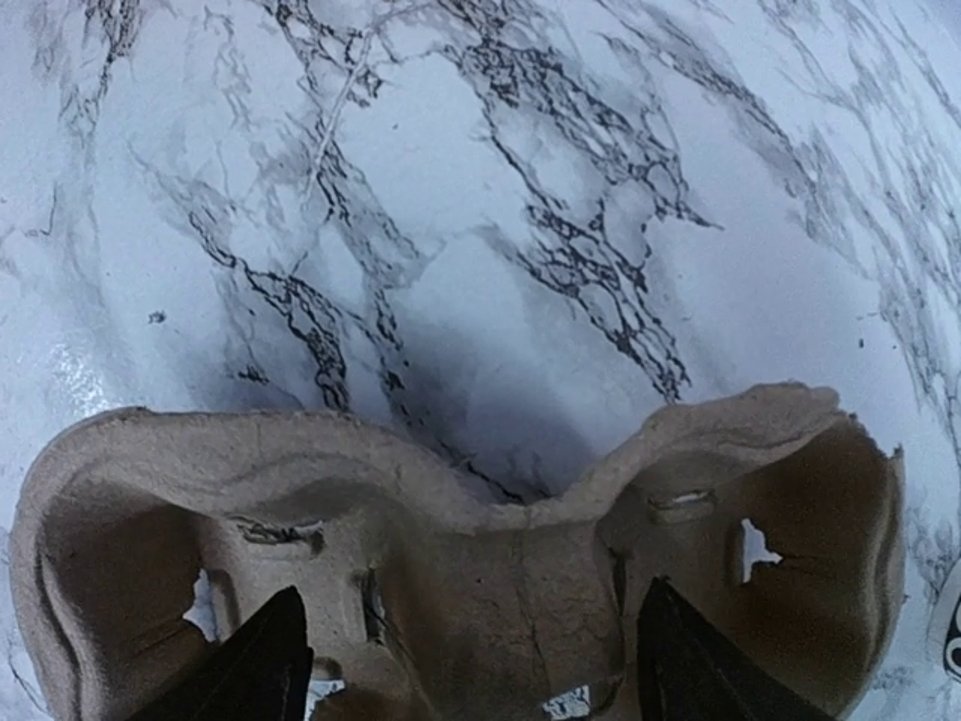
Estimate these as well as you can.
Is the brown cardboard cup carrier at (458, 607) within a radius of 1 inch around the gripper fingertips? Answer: yes
